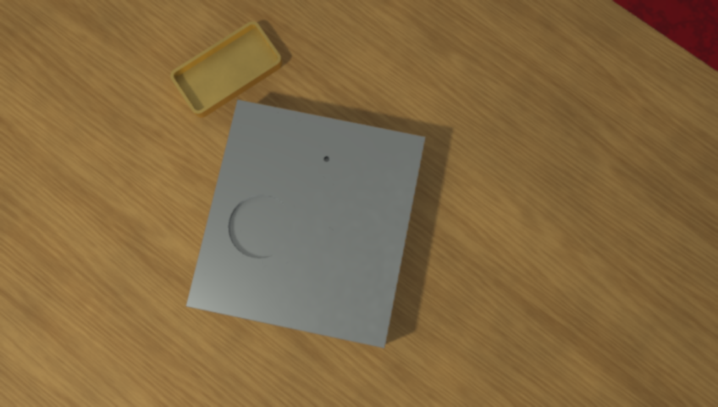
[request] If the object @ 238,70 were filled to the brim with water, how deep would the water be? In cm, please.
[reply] 0.8
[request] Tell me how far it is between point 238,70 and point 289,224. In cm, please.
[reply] 13.4
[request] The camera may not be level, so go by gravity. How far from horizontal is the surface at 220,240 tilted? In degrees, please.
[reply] 0
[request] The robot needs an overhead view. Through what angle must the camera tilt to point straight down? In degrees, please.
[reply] 9
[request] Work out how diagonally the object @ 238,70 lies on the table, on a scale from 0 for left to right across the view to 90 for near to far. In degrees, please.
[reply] 35
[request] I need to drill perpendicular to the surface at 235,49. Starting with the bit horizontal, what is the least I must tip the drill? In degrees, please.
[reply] 90
